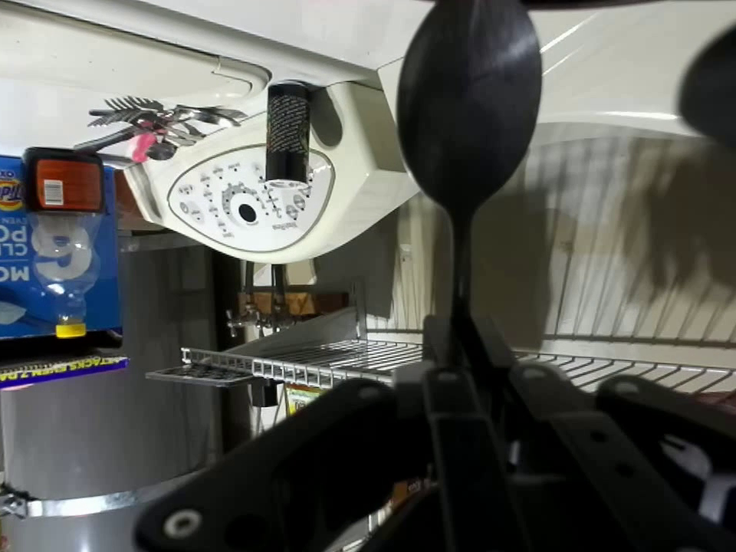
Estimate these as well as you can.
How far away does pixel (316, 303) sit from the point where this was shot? 115.1 centimetres.
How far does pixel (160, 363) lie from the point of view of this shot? 129.8 centimetres.
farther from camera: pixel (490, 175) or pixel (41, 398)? Pixel (41, 398).
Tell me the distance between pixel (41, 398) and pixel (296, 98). 97.0 centimetres.
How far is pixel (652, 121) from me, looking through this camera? 36.8 centimetres.
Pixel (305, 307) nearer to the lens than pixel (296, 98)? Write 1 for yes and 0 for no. 0
